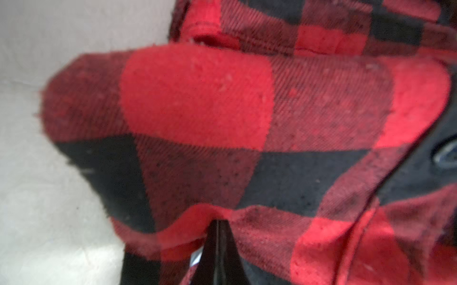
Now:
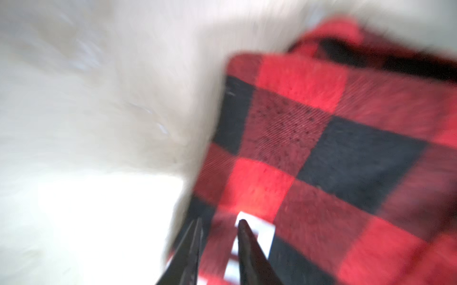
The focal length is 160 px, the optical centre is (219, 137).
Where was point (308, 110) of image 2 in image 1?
moved
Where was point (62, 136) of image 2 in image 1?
out of view
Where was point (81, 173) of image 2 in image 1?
out of view
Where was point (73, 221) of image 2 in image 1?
out of view
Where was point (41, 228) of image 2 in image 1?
out of view
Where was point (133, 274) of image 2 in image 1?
out of view
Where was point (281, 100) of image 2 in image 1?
moved
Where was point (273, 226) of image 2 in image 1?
moved
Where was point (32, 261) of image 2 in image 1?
out of view
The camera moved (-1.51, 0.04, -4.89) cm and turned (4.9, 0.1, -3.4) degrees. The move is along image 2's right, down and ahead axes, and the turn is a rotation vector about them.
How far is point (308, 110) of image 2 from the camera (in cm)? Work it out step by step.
Same point in image 1: it moved, so can't triangulate
Depth: about 9.0 cm
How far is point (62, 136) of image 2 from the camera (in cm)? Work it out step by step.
Same point in image 1: out of view, so can't triangulate
Depth: about 10.1 cm
